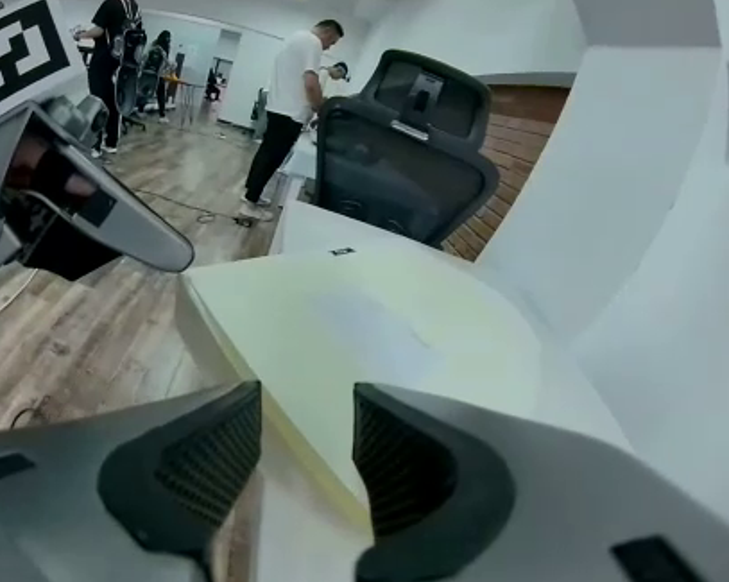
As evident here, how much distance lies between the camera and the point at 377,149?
660 millimetres

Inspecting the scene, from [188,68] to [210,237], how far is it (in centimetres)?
400.6

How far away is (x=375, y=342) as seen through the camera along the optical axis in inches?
7.01

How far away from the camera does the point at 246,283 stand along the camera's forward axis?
0.172 m

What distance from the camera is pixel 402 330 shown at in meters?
0.201

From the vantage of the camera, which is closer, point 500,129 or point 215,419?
point 215,419

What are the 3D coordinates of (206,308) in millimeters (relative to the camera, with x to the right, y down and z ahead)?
(-92, 13, 143)

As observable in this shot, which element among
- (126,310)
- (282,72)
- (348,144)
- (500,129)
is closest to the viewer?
(348,144)

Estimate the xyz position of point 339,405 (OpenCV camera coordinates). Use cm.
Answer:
(-1.2, 6.3, 14.6)

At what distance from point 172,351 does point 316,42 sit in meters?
1.836

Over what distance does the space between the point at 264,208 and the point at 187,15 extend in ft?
14.002

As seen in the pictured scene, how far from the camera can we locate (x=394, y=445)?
0.287ft

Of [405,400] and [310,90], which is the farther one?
[310,90]

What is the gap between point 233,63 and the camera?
312.4 cm

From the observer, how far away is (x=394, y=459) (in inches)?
3.48

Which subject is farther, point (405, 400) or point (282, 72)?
point (282, 72)

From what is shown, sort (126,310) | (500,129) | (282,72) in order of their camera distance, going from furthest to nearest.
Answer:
1. (282,72)
2. (500,129)
3. (126,310)

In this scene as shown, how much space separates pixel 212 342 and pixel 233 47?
17.472ft

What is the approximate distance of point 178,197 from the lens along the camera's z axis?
169.4 centimetres

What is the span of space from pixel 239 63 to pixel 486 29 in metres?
4.217

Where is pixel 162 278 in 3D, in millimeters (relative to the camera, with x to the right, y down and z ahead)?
(-943, -30, 1048)

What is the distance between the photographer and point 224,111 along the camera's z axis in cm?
359.9

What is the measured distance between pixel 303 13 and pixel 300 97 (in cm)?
348.5
